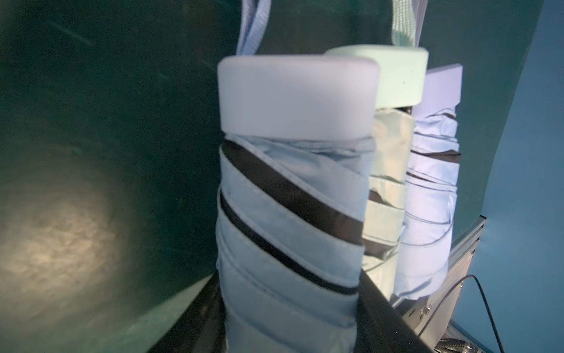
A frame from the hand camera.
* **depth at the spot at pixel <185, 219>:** 3.5 inches
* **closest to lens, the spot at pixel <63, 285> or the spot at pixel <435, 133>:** the spot at pixel <63, 285>
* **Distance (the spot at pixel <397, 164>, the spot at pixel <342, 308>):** 2.7 inches
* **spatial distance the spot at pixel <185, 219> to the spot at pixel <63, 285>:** 1.7 inches
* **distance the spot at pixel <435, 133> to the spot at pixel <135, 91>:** 6.0 inches
